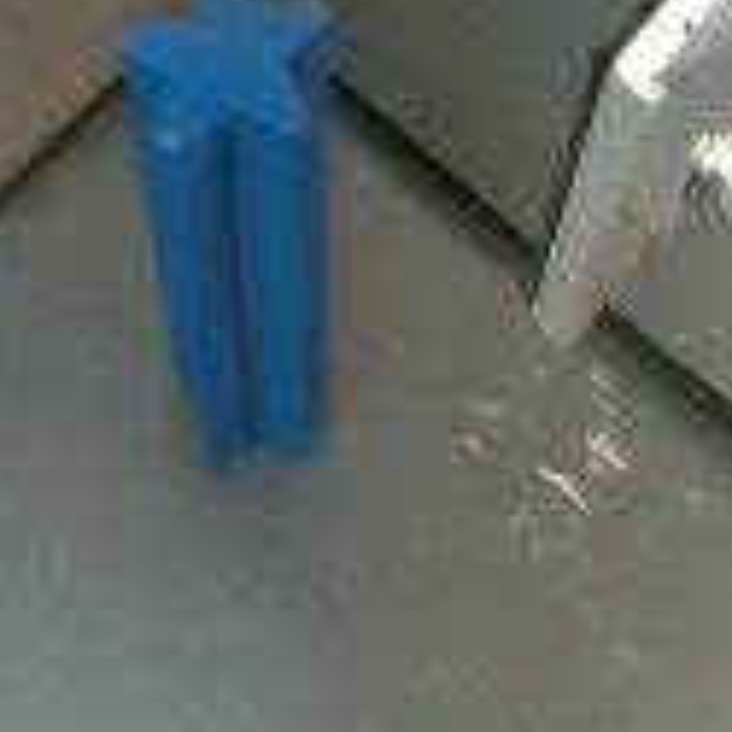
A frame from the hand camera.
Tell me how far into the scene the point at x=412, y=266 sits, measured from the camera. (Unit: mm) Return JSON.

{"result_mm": 287}

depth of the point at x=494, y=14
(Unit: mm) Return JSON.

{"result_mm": 280}

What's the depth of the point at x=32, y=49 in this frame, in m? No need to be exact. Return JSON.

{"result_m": 0.29}

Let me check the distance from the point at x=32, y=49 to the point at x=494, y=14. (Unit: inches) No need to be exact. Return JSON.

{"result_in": 6}

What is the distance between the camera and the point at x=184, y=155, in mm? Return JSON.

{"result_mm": 173}

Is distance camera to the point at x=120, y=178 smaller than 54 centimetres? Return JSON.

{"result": true}

